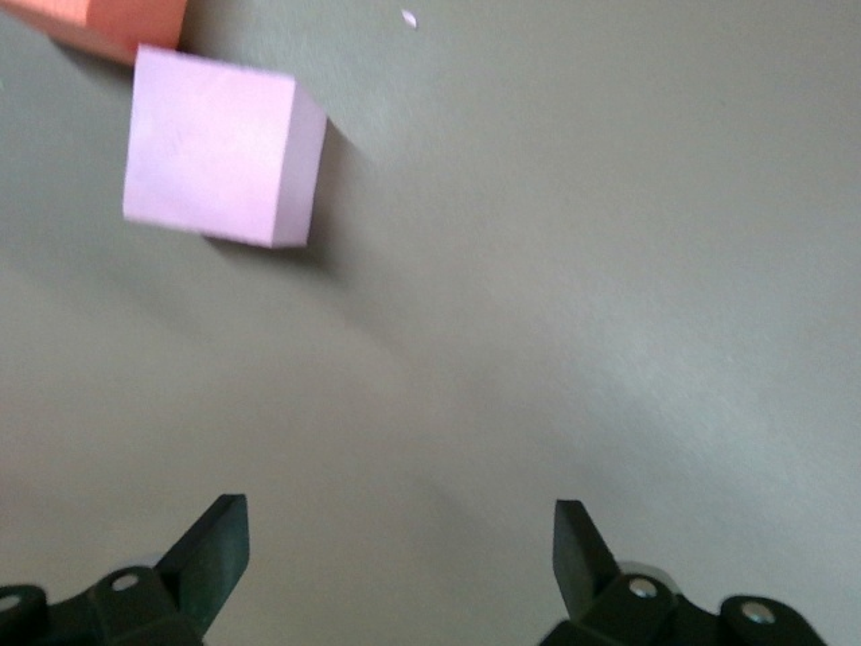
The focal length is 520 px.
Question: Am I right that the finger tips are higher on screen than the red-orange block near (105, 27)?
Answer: No.

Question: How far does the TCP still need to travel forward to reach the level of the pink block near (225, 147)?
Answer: 1.8 inches.

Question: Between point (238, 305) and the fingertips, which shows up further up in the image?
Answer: Point (238, 305).

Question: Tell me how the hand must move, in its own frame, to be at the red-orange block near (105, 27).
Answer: 4.5 inches left, 6.8 inches up and 1.9 inches forward.

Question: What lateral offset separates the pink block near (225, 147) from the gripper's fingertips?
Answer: 2.8 inches left.

